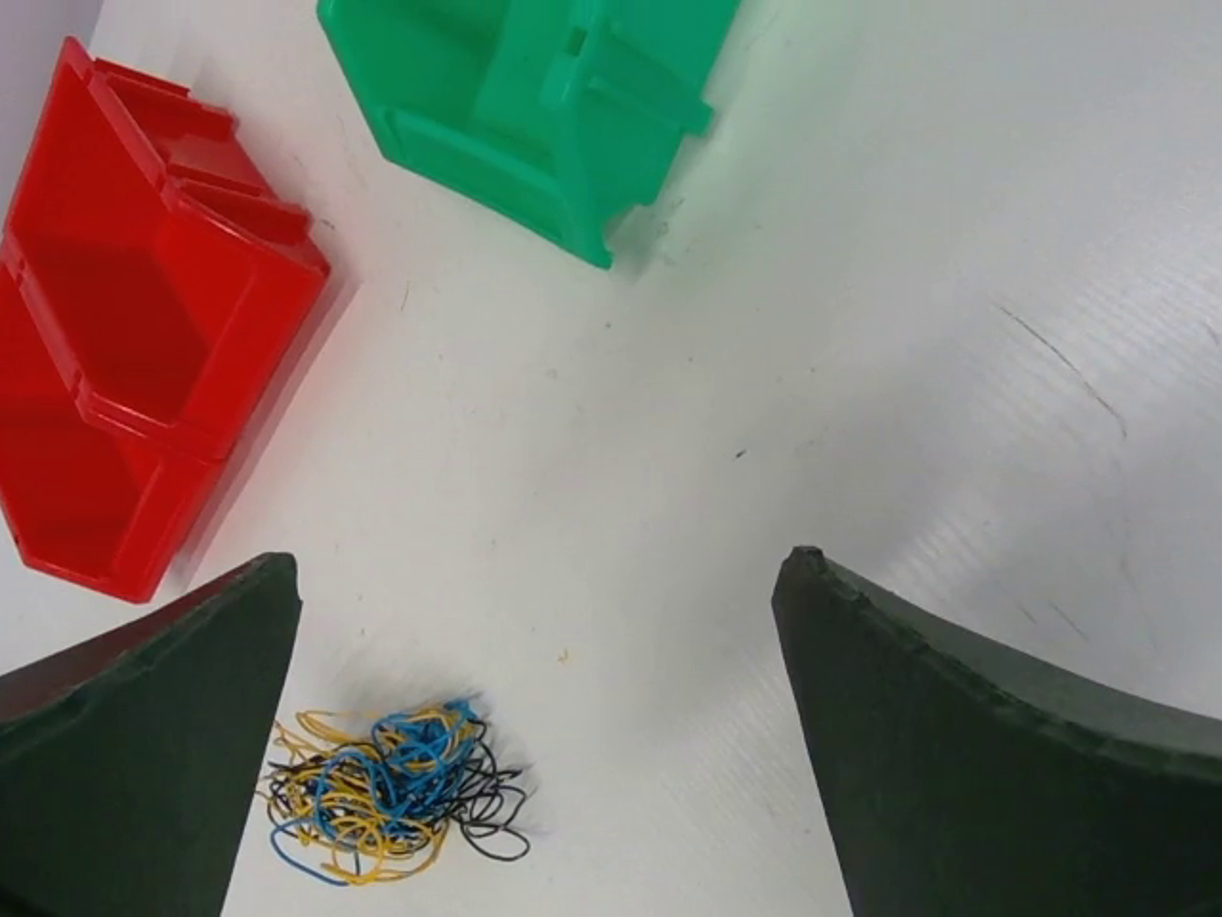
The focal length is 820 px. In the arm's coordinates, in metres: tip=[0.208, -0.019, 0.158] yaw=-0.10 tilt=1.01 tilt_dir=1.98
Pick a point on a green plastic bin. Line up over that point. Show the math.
Green plastic bin: pixel (484, 81)
Going straight down, the gripper lands at: (815, 497)
Gap right in the image: about -0.138 m
Gap up in the image: about 0.167 m
Image right, in the arm's axes = (cos(yaw), sin(yaw)) = (cos(-0.10), sin(-0.10)) = (0.995, -0.100)
Image up, in the arm's axes = (-sin(yaw), cos(yaw)) = (0.100, 0.995)
Move = gap right * image right + gap up * image up = -0.138 * (0.995, -0.100) + 0.167 * (0.100, 0.995) = (-0.121, 0.180) m
Goal = tip + move = (0.208, -0.019) + (-0.121, 0.180) = (0.087, 0.161) m
Length of the move = sqrt((-0.121)^2 + 0.180^2) = 0.217 m
Lined up before the move (within 0.02 m)? 0.217 >= 0.02, so no
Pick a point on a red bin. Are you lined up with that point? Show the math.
Red bin: pixel (163, 268)
Going straight down, the gripper lands at: (815, 497)
Gap right in the image: about -0.397 m
Gap up in the image: about 0.118 m
Image right, in the arm's axes = (cos(yaw), sin(yaw)) = (cos(-0.10), sin(-0.10)) = (0.995, -0.100)
Image up, in the arm's axes = (-sin(yaw), cos(yaw)) = (0.100, 0.995)
Move = gap right * image right + gap up * image up = -0.397 * (0.995, -0.100) + 0.118 * (0.100, 0.995) = (-0.383, 0.157) m
Goal = tip + move = (0.208, -0.019) + (-0.383, 0.157) = (-0.175, 0.138) m
Length of the move = sqrt((-0.383)^2 + 0.157^2) = 0.414 m
Lined up (within 0.02 m)? 0.414 >= 0.02, so no
